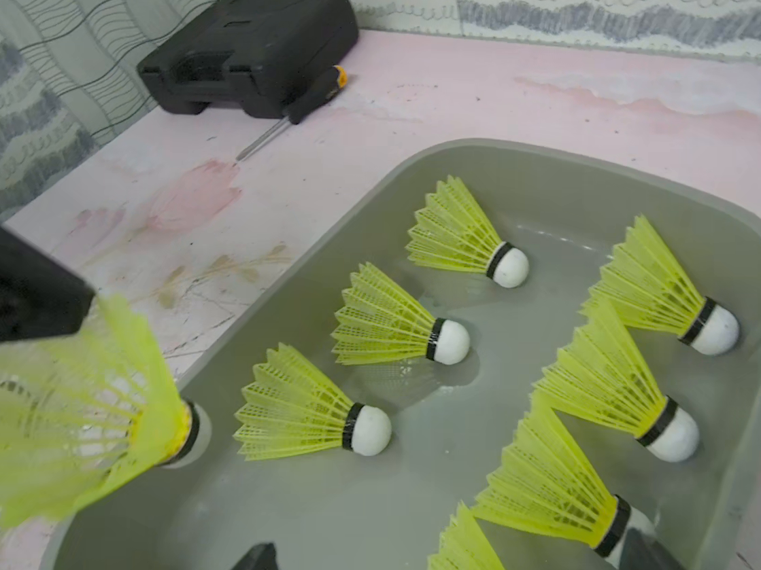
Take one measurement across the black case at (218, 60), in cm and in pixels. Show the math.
Actual size: about 27.1 cm
Edges: (137, 69), (351, 47)
Size in pixels = sqrt((351 - 137)^2 + (69 - 47)^2) = 215 px
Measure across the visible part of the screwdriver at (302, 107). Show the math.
Actual size: about 14.8 cm
Edges: (247, 158), (344, 70)
Size in pixels = sqrt((344 - 247)^2 + (158 - 70)^2) = 131 px
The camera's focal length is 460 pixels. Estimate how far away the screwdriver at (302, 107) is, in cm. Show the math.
Depth = focal length * actual size / size in pixels = 460 * 14.8 / 131 = 52.0 cm
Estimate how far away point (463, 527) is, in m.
0.192
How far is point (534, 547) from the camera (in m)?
0.223
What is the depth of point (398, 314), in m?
0.280
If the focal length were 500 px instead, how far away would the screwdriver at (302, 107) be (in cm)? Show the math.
Depth = focal length * actual size / size in pixels = 500 * 14.8 / 131 = 56.5 cm
